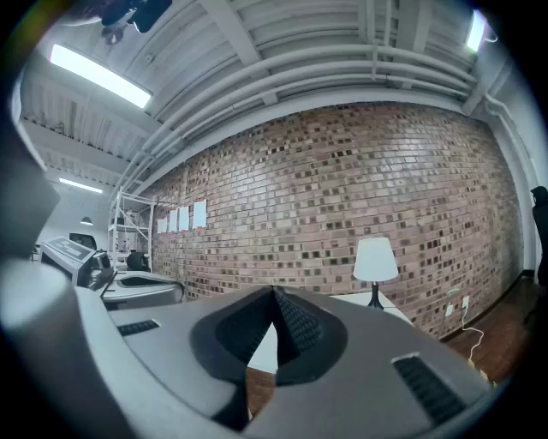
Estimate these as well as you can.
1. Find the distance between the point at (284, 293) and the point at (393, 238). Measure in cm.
~96.3 centimetres
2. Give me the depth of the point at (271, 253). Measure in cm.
~92.7 centimetres
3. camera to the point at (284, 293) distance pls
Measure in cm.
~9.2 centimetres
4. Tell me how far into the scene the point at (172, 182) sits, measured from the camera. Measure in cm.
~153.5 centimetres
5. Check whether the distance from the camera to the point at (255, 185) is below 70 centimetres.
no
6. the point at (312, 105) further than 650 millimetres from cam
yes
